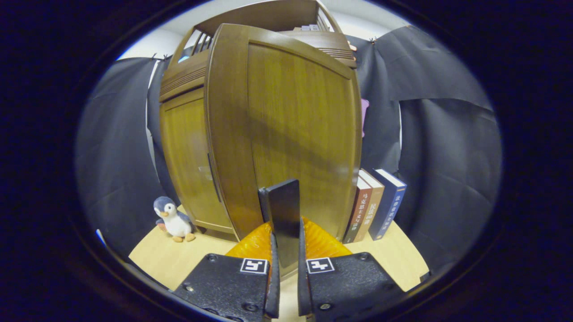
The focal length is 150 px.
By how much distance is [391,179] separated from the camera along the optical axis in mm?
364

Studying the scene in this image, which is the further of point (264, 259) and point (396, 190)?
point (396, 190)

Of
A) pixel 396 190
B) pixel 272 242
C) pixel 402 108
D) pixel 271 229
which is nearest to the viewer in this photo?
pixel 272 242

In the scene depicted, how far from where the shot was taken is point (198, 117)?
0.291m

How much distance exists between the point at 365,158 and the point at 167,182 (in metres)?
1.368

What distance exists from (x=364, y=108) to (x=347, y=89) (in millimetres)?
686

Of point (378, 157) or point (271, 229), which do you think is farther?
point (378, 157)

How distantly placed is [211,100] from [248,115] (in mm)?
41

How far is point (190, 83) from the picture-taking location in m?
0.248

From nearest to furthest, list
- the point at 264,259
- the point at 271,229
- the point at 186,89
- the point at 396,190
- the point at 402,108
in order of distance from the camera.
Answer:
1. the point at 264,259
2. the point at 271,229
3. the point at 186,89
4. the point at 396,190
5. the point at 402,108

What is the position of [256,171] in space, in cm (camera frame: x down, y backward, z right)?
(0.9, -15.2, -3.4)

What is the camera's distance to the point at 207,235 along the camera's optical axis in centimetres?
48.6

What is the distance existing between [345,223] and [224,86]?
1.446ft

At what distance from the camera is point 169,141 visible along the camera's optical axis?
31.8 centimetres

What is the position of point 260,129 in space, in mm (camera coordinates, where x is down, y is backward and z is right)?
(-41, -143, -28)

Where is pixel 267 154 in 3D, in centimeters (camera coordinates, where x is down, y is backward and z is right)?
(-1.2, -15.4, -2.2)

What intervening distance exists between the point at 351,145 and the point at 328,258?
25.2cm

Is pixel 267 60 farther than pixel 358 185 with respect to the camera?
No

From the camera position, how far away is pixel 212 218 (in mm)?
410

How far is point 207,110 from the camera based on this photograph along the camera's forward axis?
0.103 m

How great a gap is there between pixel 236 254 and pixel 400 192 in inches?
17.45

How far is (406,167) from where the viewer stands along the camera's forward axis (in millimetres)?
737

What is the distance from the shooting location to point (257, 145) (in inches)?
5.73
